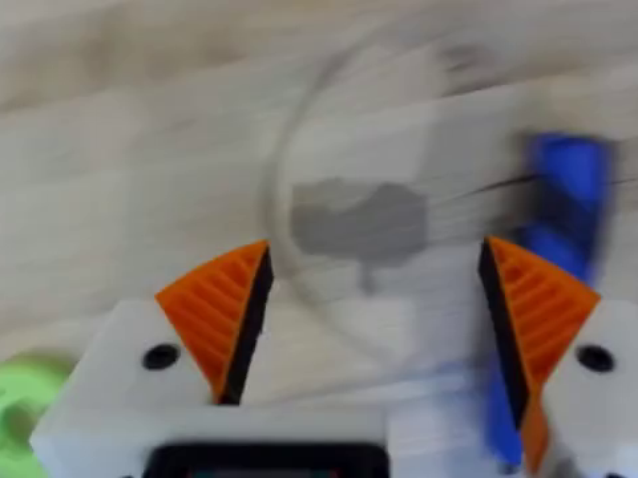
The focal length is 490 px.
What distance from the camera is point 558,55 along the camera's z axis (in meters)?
0.27

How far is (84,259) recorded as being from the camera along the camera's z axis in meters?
0.34

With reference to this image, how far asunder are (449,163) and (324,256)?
100 mm

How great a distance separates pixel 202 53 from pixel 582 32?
226mm

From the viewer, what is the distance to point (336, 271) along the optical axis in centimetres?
32.2

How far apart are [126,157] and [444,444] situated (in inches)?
11.47

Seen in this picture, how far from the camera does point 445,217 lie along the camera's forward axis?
1.001ft

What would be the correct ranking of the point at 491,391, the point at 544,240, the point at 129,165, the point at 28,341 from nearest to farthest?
the point at 544,240, the point at 491,391, the point at 129,165, the point at 28,341

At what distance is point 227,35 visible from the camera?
297 millimetres

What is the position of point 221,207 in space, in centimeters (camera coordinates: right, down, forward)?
(-6.3, -2.0, 32.2)

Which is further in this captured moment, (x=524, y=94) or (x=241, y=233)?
(x=241, y=233)

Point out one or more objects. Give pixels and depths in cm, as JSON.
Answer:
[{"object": "blue screwdriver", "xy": [566, 199], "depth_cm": 26.0}]

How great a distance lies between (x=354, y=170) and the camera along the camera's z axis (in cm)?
30.6

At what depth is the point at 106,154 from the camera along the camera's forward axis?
32.4 centimetres

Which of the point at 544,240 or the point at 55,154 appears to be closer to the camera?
the point at 544,240

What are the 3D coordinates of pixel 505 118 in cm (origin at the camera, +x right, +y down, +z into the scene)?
(11.3, -7.3, 28.6)

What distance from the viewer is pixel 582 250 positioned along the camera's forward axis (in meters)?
0.26

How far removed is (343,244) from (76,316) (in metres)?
0.19
